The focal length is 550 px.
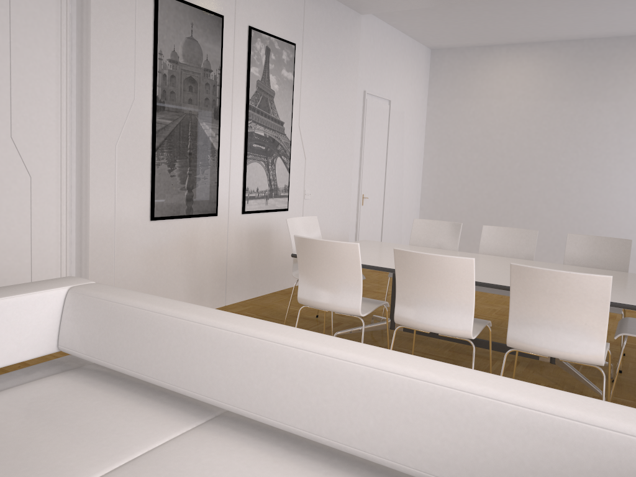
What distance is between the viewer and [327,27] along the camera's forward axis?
20.8ft

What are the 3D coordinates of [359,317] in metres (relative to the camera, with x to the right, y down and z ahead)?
(0.26, 0.58, 3.50)

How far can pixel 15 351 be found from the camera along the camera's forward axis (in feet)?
6.64

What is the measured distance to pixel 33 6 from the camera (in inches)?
142

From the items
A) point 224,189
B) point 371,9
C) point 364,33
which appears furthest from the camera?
point 364,33

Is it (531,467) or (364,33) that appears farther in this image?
(364,33)

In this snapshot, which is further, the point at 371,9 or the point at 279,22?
the point at 371,9

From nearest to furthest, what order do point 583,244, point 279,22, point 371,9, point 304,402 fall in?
point 304,402
point 583,244
point 279,22
point 371,9

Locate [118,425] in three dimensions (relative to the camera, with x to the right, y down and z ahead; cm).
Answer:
(-63, 63, 174)

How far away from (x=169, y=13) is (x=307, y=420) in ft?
12.3

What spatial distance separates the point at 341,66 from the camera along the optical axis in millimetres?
6706

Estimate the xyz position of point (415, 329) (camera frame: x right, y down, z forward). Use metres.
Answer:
(0.59, 0.62, 3.31)

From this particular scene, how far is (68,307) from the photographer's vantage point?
2.15m

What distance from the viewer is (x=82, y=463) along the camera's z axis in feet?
4.99

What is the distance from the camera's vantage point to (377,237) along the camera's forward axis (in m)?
8.43

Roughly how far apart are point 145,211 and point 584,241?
357 cm

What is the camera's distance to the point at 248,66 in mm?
5222

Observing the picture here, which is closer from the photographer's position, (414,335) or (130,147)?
(414,335)

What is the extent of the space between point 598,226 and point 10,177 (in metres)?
7.91

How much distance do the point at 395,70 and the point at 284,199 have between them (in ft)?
11.8

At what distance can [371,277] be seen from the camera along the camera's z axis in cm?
707

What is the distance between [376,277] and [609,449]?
591 cm

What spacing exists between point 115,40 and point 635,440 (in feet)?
12.9
